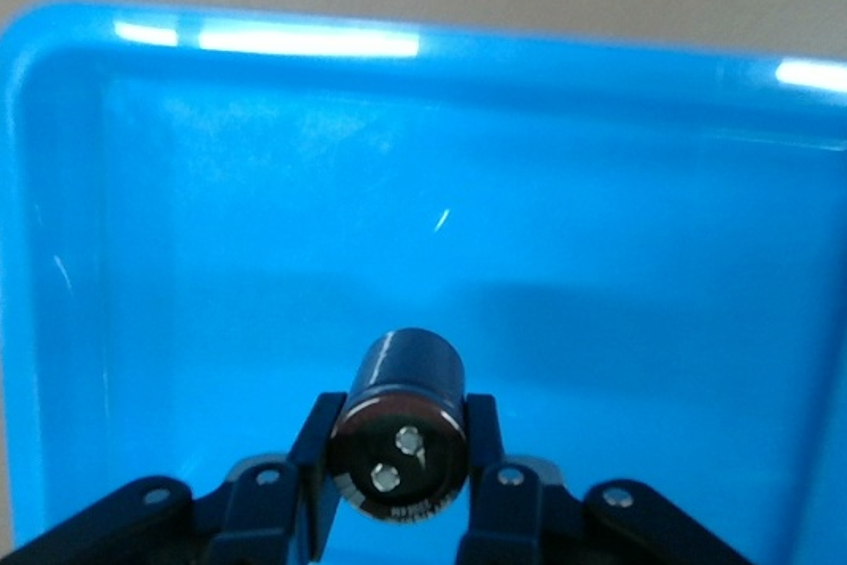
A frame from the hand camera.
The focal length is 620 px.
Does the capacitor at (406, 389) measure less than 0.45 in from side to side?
nope
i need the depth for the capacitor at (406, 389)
5.2 in
